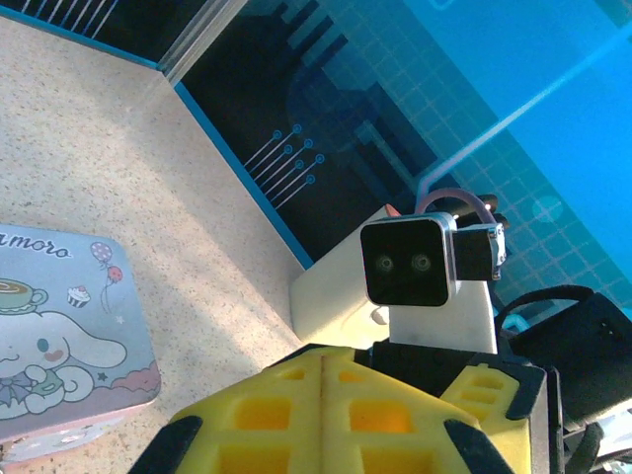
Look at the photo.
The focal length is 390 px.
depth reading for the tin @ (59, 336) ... 22.2 centimetres
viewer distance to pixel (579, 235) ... 60.7 centimetres
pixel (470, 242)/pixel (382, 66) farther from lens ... pixel (382, 66)
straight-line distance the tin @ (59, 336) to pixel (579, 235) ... 69.0 centimetres
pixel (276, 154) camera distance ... 75.8 centimetres
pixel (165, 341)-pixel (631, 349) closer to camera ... pixel (631, 349)
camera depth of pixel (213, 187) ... 62.4 centimetres
